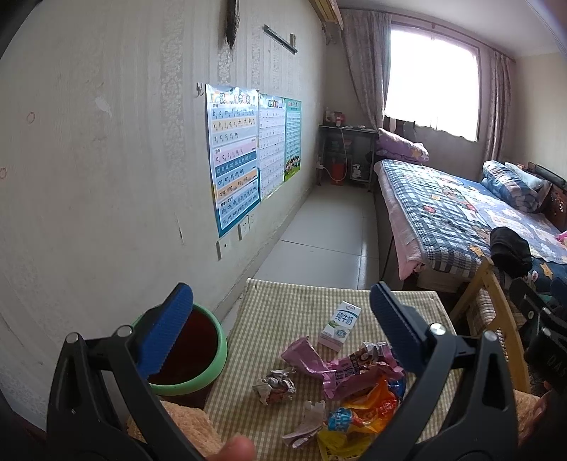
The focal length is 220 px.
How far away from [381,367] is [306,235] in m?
1.36

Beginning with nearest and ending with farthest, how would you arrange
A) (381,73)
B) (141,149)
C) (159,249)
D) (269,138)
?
(141,149), (159,249), (269,138), (381,73)

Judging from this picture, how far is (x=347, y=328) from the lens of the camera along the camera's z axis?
0.40m

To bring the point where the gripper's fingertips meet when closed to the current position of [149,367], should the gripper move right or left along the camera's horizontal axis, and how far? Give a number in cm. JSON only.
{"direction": "left", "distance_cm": 5.1}

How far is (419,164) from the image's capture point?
1.98 meters

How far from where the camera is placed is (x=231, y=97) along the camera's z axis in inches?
28.57

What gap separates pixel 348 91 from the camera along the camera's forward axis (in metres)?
2.33

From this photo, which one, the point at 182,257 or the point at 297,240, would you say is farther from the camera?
the point at 297,240

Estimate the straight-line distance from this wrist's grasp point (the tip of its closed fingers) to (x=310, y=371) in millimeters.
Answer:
304

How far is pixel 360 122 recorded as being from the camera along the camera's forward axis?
2.46 m

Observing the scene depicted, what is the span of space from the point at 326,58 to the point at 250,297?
291.9cm

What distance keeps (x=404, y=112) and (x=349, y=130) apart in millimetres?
865

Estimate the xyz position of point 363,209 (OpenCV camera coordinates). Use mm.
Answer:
(793, -137, 2033)

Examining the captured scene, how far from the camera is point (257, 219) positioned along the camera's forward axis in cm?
118.0

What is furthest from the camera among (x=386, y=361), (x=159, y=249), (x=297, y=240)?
(x=297, y=240)

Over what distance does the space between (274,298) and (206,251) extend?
38.3 cm

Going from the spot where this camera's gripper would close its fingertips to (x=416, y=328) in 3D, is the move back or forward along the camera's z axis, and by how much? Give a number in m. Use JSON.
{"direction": "back", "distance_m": 0.064}

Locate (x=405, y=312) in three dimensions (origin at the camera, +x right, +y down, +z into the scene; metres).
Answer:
(0.052, 0.038, 0.077)

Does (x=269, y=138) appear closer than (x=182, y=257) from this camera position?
No

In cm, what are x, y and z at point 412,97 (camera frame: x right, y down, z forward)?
(167.2, -161.9, 210.3)

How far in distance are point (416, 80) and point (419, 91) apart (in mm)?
156

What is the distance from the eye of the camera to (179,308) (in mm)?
89

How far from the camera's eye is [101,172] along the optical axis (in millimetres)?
342

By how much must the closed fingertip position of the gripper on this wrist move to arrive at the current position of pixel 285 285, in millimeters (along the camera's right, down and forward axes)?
(8, 130, 431)

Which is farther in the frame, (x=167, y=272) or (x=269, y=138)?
(x=269, y=138)

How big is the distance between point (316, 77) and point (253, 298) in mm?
2184

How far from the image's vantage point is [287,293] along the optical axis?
0.54m
